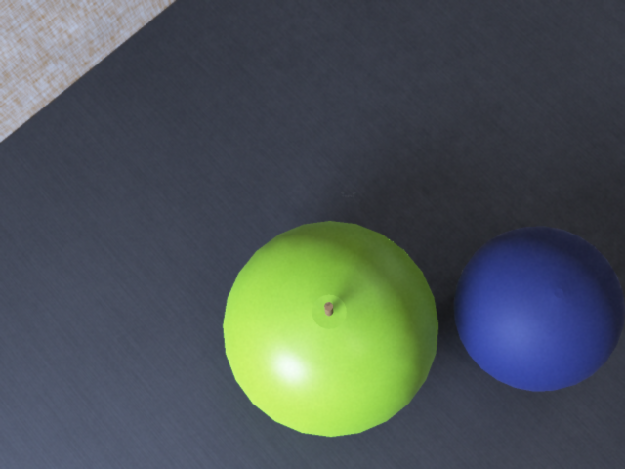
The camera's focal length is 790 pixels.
depth of pixel 393,359
[1] 13.1 centimetres [2] 44.0 centimetres [3] 7.2 centimetres [4] 24.0 centimetres
Answer: 4
Tell me the distance between the camera and pixel 270,319.
[1] 24.2 centimetres [2] 9.1 centimetres [3] 14.8 centimetres [4] 39.4 centimetres
Answer: 1
Estimate how far from the lens the ball seen at 539,308 is.
[1] 6.3 centimetres [2] 12.4 centimetres [3] 3.2 centimetres [4] 24.7 centimetres
Answer: 4
between pixel 365,250 and pixel 232,414 which is further from camera
[1] pixel 365,250 [2] pixel 232,414
Answer: 2
From the camera, how far is pixel 341,304?
[1] 50.0 centimetres [2] 72.5 centimetres [3] 34.5 centimetres [4] 23.8 centimetres
Answer: 4
Depth estimate for pixel 315,226, please.
[1] 13.5 centimetres [2] 26.1 centimetres
Answer: 2
please estimate depth for pixel 312,372
[1] 72.1 centimetres [2] 13.6 centimetres [3] 41.4 centimetres [4] 23.7 centimetres
Answer: 4
